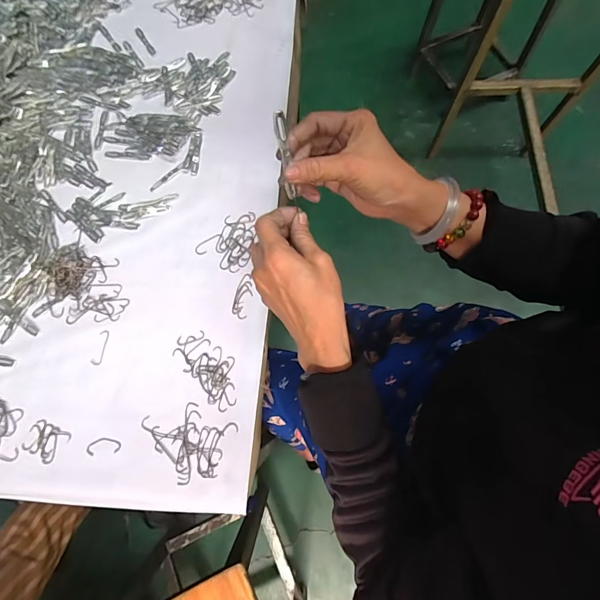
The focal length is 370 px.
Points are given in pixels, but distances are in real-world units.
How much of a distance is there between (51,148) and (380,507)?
61.9cm

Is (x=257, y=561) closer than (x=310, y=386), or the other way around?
(x=310, y=386)

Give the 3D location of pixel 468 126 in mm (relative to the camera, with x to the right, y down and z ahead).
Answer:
(695, -717, 1512)

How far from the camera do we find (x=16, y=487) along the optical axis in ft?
1.35

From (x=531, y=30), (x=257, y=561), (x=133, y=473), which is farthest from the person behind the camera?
(x=531, y=30)

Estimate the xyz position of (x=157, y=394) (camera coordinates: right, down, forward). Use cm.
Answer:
(-17.1, 11.4, 43.9)

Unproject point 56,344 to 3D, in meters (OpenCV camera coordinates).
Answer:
(-0.303, 0.055, 0.456)

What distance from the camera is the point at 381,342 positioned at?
700 millimetres

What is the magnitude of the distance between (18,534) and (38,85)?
2.537 feet

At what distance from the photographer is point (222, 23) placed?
607mm

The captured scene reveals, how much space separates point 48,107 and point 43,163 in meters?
0.10

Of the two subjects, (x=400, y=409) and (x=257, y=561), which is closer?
(x=400, y=409)

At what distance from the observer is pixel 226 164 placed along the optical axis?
0.54 m

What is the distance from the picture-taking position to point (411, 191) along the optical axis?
0.31 metres

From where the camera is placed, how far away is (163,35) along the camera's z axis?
596mm

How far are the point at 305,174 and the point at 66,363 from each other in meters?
0.38

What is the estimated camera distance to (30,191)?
51.5 cm

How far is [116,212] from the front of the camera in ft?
1.66

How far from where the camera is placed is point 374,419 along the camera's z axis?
0.953ft

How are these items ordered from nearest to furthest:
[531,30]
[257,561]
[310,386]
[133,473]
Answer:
[310,386] → [133,473] → [257,561] → [531,30]

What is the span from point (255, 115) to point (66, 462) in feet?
1.73

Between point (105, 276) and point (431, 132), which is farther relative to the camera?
point (431, 132)

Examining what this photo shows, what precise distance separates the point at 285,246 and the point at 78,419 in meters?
0.34
